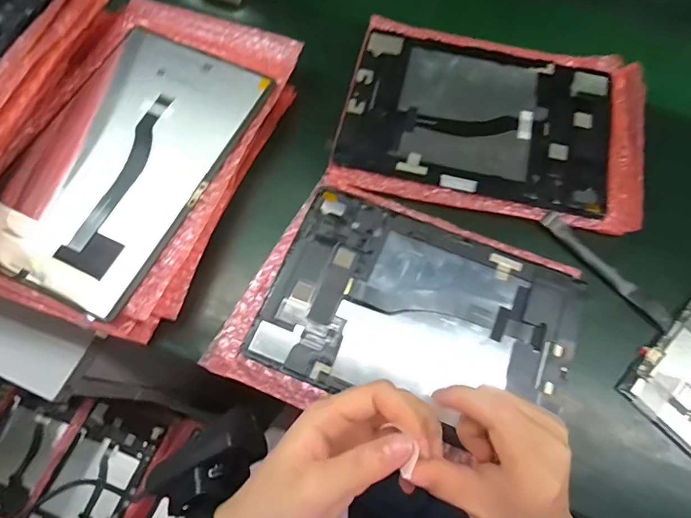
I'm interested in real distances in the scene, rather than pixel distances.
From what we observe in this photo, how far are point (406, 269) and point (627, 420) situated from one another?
0.212 meters

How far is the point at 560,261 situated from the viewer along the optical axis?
1.217ft

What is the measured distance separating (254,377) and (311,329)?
57 mm

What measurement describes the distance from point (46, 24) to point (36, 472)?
0.865m

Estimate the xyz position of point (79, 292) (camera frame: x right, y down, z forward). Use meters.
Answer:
(-0.200, 0.024, 0.344)

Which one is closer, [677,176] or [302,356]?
[302,356]

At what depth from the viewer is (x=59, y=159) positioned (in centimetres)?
41.8

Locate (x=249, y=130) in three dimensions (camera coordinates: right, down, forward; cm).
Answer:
(-8.4, -11.4, 38.7)

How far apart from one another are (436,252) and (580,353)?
5.59 inches

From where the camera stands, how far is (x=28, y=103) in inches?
14.85

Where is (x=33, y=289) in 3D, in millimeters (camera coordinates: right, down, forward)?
(-241, 23, 355)

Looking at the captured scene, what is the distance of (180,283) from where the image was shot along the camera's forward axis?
0.357 meters

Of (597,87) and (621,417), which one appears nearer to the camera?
(621,417)

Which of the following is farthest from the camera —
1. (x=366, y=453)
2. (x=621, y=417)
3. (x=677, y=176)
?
(x=677, y=176)

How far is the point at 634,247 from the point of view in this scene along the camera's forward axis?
0.581 metres

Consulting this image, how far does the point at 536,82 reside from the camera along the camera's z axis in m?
0.410

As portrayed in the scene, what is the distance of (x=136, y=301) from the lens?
340 millimetres

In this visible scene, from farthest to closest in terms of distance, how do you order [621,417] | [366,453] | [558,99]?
[558,99] → [621,417] → [366,453]

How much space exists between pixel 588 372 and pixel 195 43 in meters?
0.462

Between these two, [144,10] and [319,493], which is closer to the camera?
[319,493]

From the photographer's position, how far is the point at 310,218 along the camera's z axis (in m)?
0.388

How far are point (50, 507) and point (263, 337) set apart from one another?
797 millimetres

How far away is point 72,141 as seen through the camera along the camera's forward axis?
0.425m
